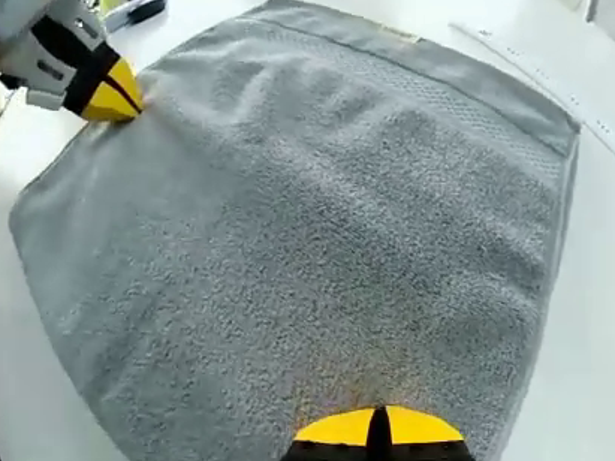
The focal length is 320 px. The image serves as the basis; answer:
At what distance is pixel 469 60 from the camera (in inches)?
9.01

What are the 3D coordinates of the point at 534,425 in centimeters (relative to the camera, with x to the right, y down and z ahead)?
(9.9, 8.7, 9.4)

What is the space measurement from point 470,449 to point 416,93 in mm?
214

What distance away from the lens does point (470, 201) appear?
0.146 metres

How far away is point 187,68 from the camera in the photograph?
23.2 centimetres

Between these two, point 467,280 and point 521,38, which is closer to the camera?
point 467,280

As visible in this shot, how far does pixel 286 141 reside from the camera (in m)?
0.175

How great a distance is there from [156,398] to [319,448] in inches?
3.11

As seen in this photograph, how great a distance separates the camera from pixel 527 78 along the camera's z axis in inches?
8.79

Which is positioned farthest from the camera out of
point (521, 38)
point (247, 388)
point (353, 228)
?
point (521, 38)

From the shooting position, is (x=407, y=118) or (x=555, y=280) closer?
(x=555, y=280)

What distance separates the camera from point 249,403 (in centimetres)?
10.9

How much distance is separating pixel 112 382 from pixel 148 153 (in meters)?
0.135

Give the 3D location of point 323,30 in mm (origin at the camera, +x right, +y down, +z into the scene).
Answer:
(6, -186, 253)

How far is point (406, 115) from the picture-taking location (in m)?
0.183

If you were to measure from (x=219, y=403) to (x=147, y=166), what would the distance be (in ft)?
0.465

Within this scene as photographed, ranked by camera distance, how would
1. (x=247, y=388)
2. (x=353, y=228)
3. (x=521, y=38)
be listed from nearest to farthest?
1. (x=247, y=388)
2. (x=353, y=228)
3. (x=521, y=38)

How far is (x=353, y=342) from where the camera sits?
11.9 cm

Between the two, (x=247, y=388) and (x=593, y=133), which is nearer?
(x=247, y=388)

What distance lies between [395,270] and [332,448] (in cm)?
8.0

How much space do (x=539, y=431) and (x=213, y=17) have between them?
46.1 cm

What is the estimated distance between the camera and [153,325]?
127 millimetres

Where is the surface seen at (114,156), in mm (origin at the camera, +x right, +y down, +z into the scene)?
(-137, -54, 187)
